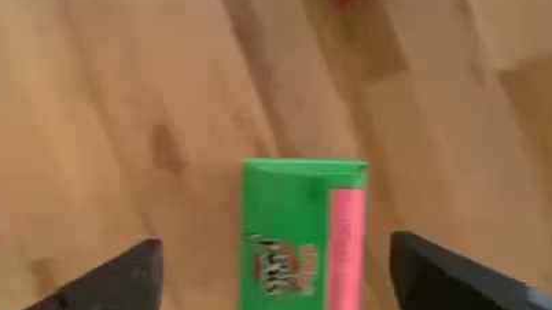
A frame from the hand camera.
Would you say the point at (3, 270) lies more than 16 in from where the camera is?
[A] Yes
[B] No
[B] No
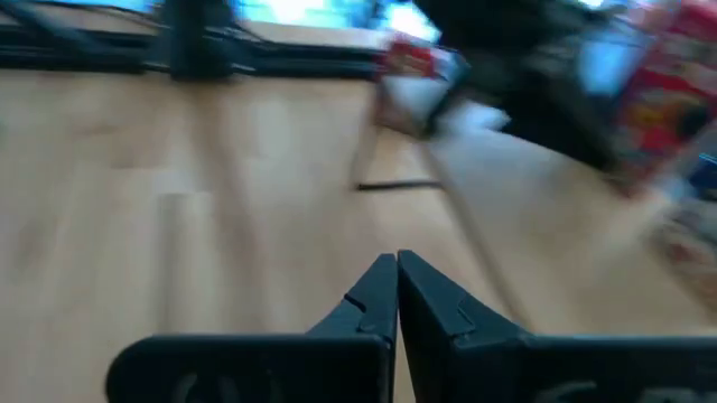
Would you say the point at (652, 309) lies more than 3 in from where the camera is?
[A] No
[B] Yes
[B] Yes
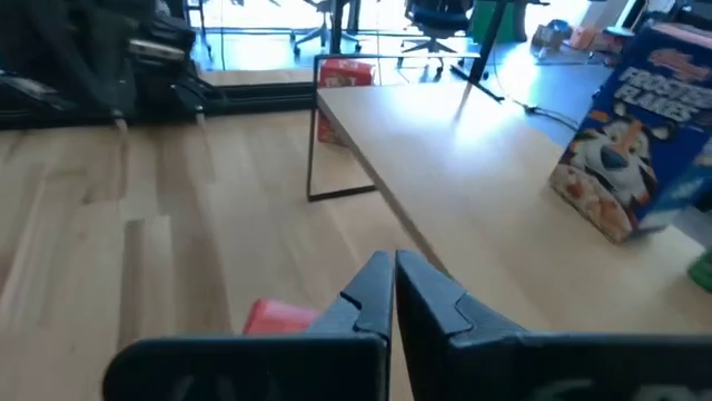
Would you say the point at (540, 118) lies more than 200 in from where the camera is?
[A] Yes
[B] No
[B] No
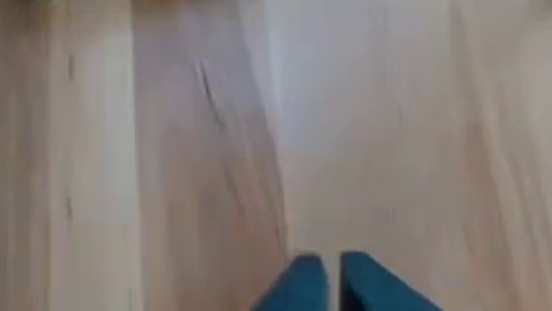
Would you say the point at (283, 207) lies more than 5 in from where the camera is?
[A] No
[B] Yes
[B] Yes
